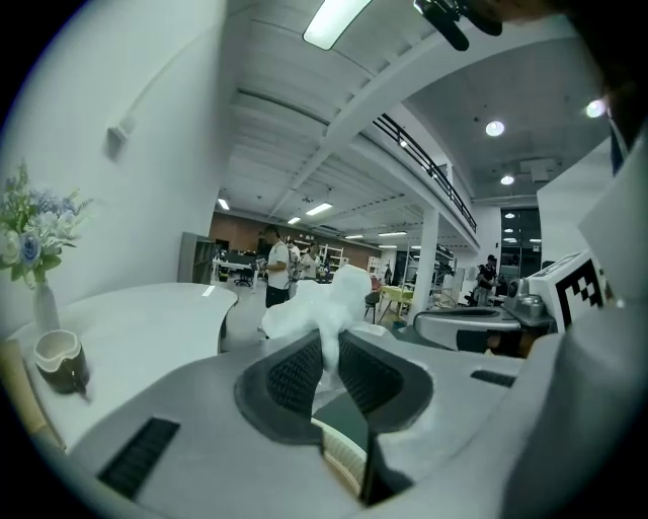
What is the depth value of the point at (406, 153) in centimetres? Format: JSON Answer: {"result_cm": 196}
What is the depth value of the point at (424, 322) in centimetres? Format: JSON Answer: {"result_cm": 13}
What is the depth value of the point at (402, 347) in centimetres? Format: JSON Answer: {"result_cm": 7}
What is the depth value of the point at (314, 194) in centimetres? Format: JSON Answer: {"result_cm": 368}
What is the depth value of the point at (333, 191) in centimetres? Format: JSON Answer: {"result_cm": 338}
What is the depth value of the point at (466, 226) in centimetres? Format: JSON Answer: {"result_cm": 366}
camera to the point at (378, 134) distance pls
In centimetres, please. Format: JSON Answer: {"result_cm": 165}
